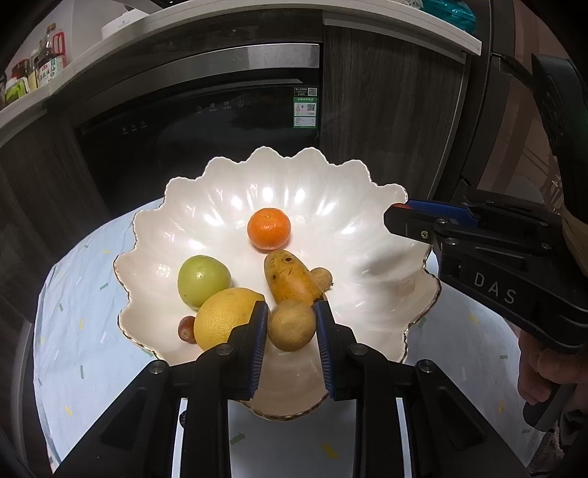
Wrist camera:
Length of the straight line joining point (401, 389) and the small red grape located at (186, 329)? 0.146 m
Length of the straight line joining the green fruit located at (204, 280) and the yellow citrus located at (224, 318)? 0.046 m
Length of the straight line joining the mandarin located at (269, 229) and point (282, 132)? 0.278 m
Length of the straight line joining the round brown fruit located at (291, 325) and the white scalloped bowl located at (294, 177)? 0.216 m
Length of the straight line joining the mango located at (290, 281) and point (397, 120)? 0.422 m
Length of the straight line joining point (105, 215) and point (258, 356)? 0.687 m
